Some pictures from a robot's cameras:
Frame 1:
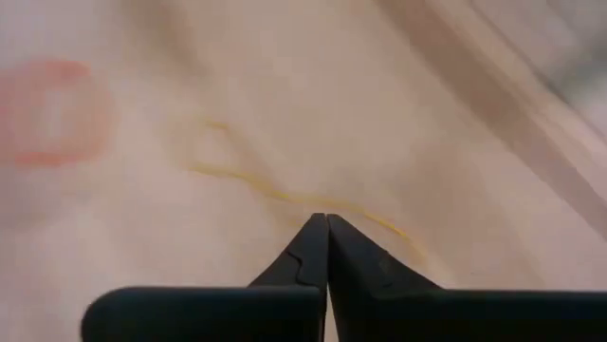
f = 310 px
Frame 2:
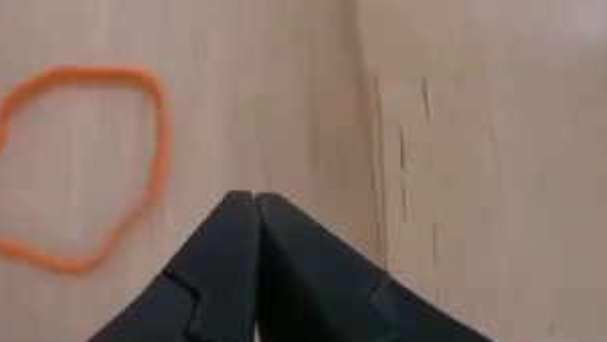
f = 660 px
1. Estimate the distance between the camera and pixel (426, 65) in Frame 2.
22.3 cm
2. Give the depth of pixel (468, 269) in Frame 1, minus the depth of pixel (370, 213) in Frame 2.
-4.3 cm
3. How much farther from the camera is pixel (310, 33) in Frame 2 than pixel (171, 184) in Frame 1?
4.6 cm
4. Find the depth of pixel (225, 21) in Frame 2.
20.3 cm
